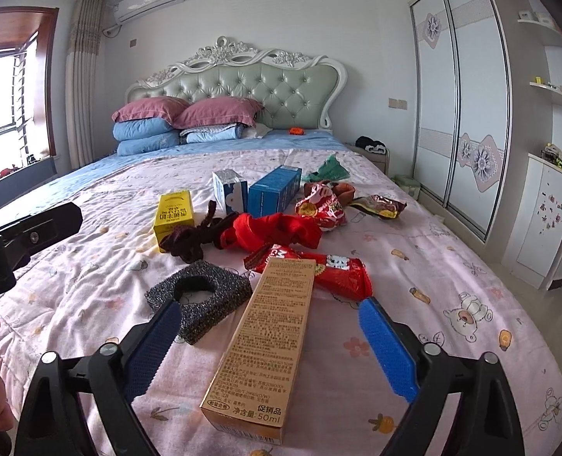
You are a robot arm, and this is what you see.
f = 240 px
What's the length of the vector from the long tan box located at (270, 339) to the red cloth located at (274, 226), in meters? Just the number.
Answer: 0.140
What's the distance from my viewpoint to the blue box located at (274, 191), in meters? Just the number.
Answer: 0.321
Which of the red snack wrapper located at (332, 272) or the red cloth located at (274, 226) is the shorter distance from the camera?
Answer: red snack wrapper
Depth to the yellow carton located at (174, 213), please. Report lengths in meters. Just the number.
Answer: 0.281
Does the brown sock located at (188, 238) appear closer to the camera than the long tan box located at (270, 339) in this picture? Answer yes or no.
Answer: no
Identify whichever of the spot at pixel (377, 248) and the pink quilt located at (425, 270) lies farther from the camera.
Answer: spot at pixel (377, 248)
